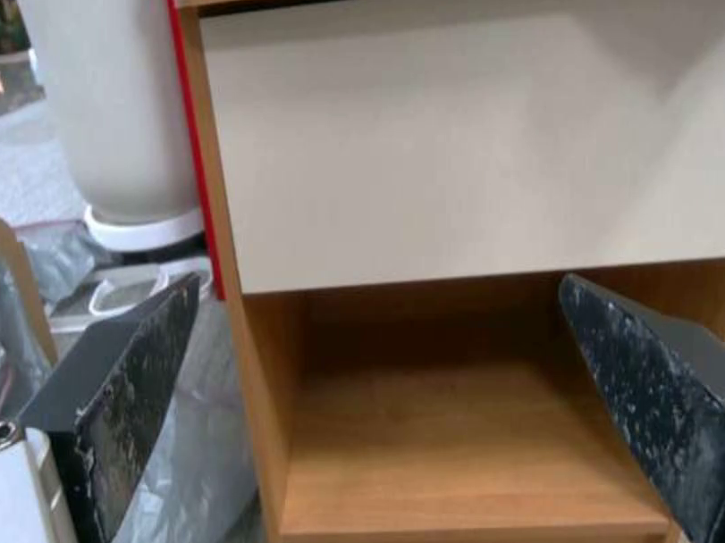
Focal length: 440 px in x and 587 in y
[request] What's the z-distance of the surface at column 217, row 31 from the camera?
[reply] 0.255 m.
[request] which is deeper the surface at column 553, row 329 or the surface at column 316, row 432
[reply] The surface at column 553, row 329.
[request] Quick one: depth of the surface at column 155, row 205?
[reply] 0.902 m.
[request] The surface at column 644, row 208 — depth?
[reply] 0.303 m.
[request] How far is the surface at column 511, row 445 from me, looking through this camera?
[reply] 0.485 m.
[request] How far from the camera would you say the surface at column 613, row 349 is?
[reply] 0.106 m.
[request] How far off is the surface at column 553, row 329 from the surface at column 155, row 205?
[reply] 0.778 m.
